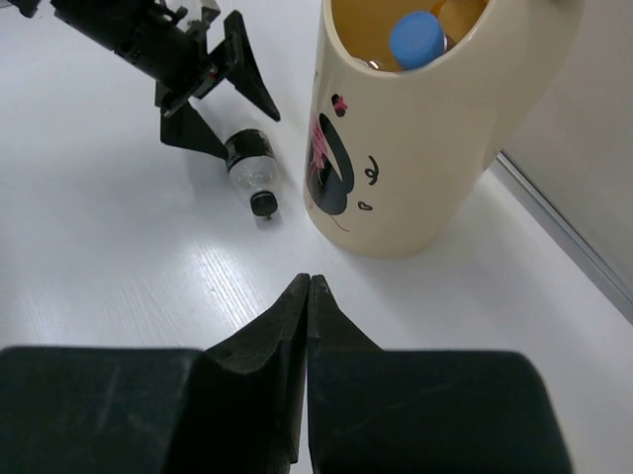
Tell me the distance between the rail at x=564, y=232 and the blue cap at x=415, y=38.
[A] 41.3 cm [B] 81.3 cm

A

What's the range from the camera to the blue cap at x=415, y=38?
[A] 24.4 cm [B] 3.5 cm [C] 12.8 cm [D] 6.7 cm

A

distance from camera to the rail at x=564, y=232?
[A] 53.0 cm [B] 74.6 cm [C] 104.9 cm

A

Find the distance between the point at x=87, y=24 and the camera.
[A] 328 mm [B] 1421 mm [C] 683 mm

A

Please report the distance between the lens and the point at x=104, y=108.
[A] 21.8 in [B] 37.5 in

A

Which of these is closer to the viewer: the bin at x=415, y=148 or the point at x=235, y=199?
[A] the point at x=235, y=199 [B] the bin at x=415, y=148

B

